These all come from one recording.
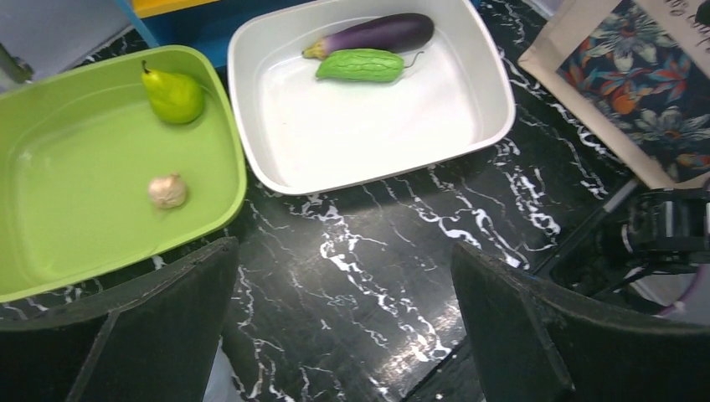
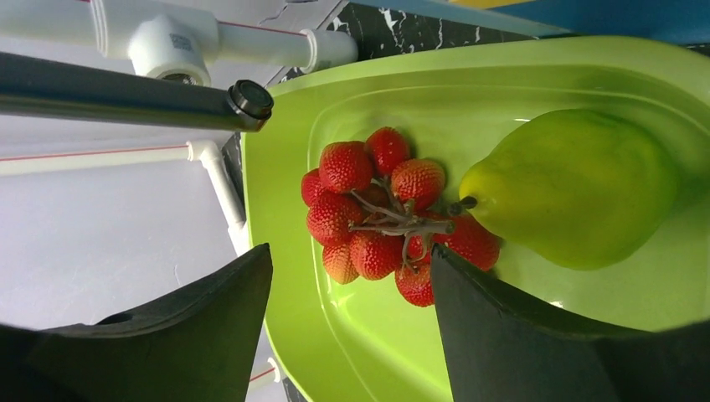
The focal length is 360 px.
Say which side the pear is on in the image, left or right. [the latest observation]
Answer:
Right.
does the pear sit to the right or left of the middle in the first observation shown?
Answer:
Left.
